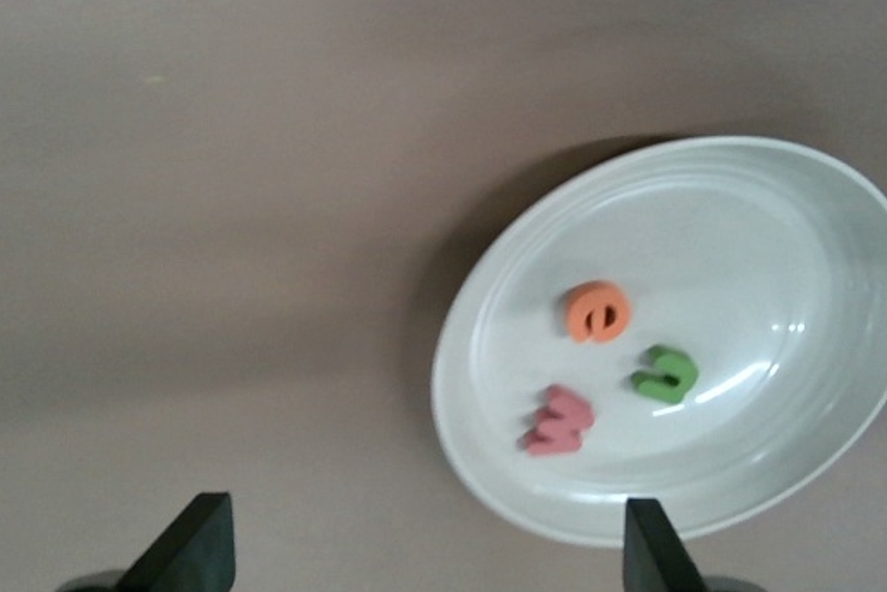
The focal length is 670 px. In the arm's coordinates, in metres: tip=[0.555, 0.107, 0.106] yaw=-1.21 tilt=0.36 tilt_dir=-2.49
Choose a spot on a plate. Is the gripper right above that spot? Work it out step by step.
Plate: pixel (758, 259)
Going straight down, the gripper lands at: (417, 296)
Gap right in the picture ≈ 0.137 m
Gap up in the picture ≈ 0.010 m
Picture right, in the arm's axes = (cos(yaw), sin(yaw)) = (cos(-1.21), sin(-1.21)) = (0.353, -0.936)
Picture up, in the arm's axes = (-sin(yaw), cos(yaw)) = (0.936, 0.353)
Move = gap right × picture right + gap up × picture up = 0.137 × (0.353, -0.936) + 0.010 × (0.936, 0.353) = (0.058, -0.125) m
Goal = tip + move = (0.555, 0.107) + (0.058, -0.125) = (0.613, -0.018) m
Distance to move = √(0.058² + (-0.125)²) = 0.138 m
Lined up (within 0.02 m)? 0.138 ≥ 0.02, so no
